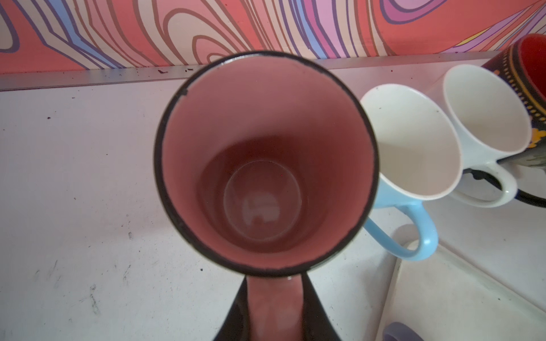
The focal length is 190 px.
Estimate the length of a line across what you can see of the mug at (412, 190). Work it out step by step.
True size ≈ 11.9 cm
Edge pixels: (410, 87), (414, 260)
Size in the image = √((414 − 410)² + (260 − 87)²) = 173 px
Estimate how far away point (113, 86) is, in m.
0.221
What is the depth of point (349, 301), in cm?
18.9
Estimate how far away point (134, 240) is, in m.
0.176
